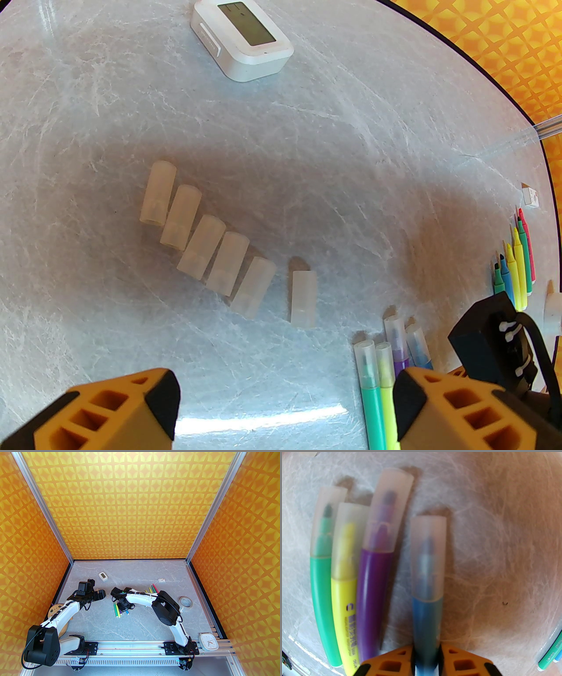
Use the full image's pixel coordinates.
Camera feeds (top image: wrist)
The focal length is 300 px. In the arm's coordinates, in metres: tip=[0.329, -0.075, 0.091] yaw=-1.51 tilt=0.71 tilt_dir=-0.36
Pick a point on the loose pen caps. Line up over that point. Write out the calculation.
Loose pen caps: at (210, 245)
Going straight down, the gripper lands at: (218, 334)
Offset right in the image ≈ -0.005 m
Offset up in the image ≈ 0.052 m
Image right, in the arm's axes = (cos(yaw), sin(yaw)) = (cos(-1.51), sin(-1.51)) = (0.061, -0.998)
Image up, in the arm's axes = (-sin(yaw), cos(yaw)) = (0.998, 0.061)
Move = offset right * image right + offset up * image up = -0.005 * (0.061, -0.998) + 0.052 * (0.998, 0.061) = (0.052, 0.008) m
Goal = tip + move = (0.329, -0.075) + (0.052, 0.008) = (0.381, -0.067) m
Length of the move = sqrt(0.052^2 + 0.008^2) = 0.053 m
Lined up before the move (within 0.02 m)? 0.053 >= 0.02, so no
